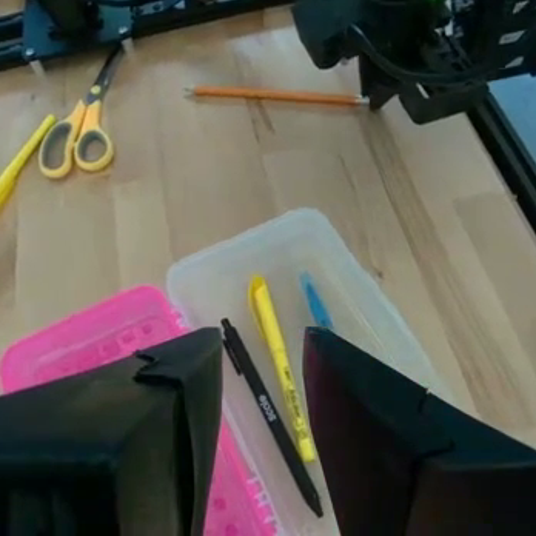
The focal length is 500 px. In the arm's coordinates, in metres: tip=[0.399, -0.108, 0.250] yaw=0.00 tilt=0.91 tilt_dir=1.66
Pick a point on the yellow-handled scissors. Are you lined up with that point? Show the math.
Yellow-handled scissors: at (76, 144)
Going straight down, the gripper lands at: (265, 496)
Offset right in the picture ≈ -0.164 m
Offset up in the picture ≈ 0.321 m
Picture right, in the arm's axes = (cos(yaw), sin(yaw)) = (cos(0.00), sin(0.00)) = (1.000, 0.000)
Picture up, in the arm's axes = (-sin(yaw), cos(yaw)) = (0.000, 1.000)
Move = offset right × picture right + offset up × picture up = -0.164 × (1.000, 0.000) + 0.321 × (0.000, 1.000) = (-0.164, 0.321) m
Goal = tip + move = (0.399, -0.108) + (-0.164, 0.321) = (0.235, 0.213) m
Length of the move = √((-0.164)² + 0.321²) = 0.360 m
Lined up (within 0.02 m)? 0.360 ≥ 0.02, so no
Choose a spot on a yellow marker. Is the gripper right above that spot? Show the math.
Yellow marker: at (261, 302)
Going straight down, the gripper lands at: (265, 496)
Offset right in the picture ≈ 0.006 m
Offset up in the picture ≈ 0.130 m
Picture right, in the arm's axes = (cos(yaw), sin(yaw)) = (cos(0.00), sin(0.00)) = (1.000, 0.000)
Picture up, in the arm's axes = (-sin(yaw), cos(yaw)) = (0.000, 1.000)
Move = offset right × picture right + offset up × picture up = 0.006 × (1.000, 0.000) + 0.130 × (0.000, 1.000) = (0.006, 0.130) m
Goal = tip + move = (0.399, -0.108) + (0.006, 0.130) = (0.405, 0.022) m
Length of the move = √(0.006² + 0.130²) = 0.130 m
Lined up (within 0.02 m)? 0.130 ≥ 0.02, so no
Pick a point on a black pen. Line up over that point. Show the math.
Black pen: at (236, 350)
Going straight down, the gripper lands at: (265, 496)
Offset right in the picture ≈ -0.014 m
Offset up in the picture ≈ 0.097 m
Picture right, in the arm's axes = (cos(yaw), sin(yaw)) = (cos(0.00), sin(0.00)) = (1.000, 0.000)
Picture up, in the arm's axes = (-sin(yaw), cos(yaw)) = (0.000, 1.000)
Move = offset right × picture right + offset up × picture up = -0.014 × (1.000, 0.000) + 0.097 × (0.000, 1.000) = (-0.014, 0.097) m
Goal = tip + move = (0.399, -0.108) + (-0.014, 0.097) = (0.385, -0.011) m
Length of the move = √((-0.014)² + 0.097²) = 0.098 m
Lined up already (within 0.02 m)? 0.098 ≥ 0.02, so no
